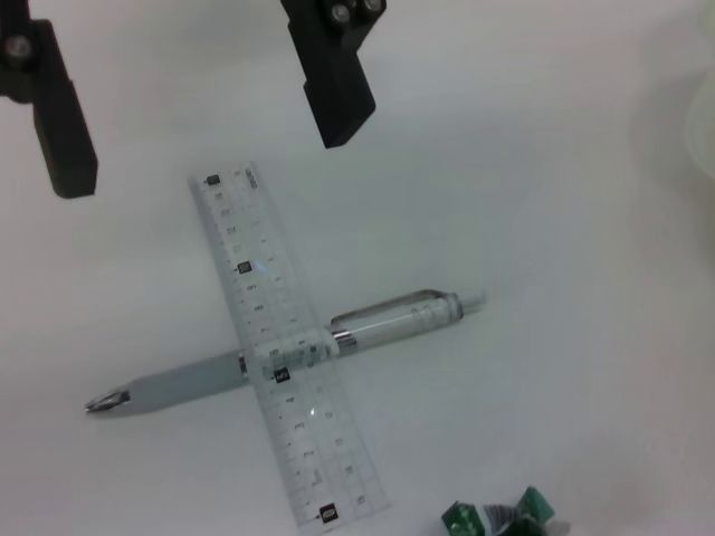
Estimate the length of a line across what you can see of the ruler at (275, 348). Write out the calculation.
Real size ≈ 3.0 cm
Endpoints: (246, 358), (327, 332)
Size in the image = √((327 − 246)² + (358 − 332)²) = 85 px
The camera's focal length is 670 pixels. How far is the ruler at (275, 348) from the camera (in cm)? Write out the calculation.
Distance = focal length × real size ÷ size in the image = 670 × 3.0 ÷ 85 = 23.6 cm
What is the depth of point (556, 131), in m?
0.31
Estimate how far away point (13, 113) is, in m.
0.31
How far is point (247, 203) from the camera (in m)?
0.29
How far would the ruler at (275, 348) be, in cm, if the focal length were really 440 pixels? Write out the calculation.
Distance = focal length × real size ÷ size in the image = 440 × 3.0 ÷ 85 = 15.5 cm
